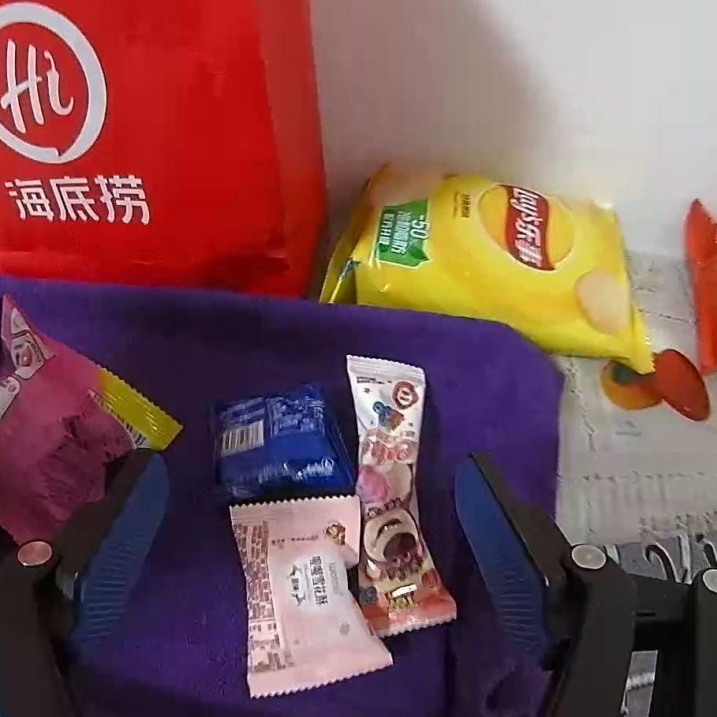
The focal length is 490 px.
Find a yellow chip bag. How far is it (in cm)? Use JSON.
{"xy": [500, 260], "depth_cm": 23.9}
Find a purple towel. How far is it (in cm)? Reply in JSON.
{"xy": [224, 331], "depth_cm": 24.3}
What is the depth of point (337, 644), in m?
0.148
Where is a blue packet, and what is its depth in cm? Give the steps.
Pixel: (279, 442)
Endpoints: (214, 452), (343, 439)
Apparent span = sqrt((343 - 214)^2 + (452 - 439)^2) = 130 px
True span ≈ 5.7 cm
Depth = focal length * true span / apparent span = 490 * 5.7 / 130 = 21.5 cm
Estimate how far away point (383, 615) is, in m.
0.154
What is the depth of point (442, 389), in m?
0.216
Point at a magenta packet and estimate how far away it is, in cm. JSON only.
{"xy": [50, 418], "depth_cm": 17.4}
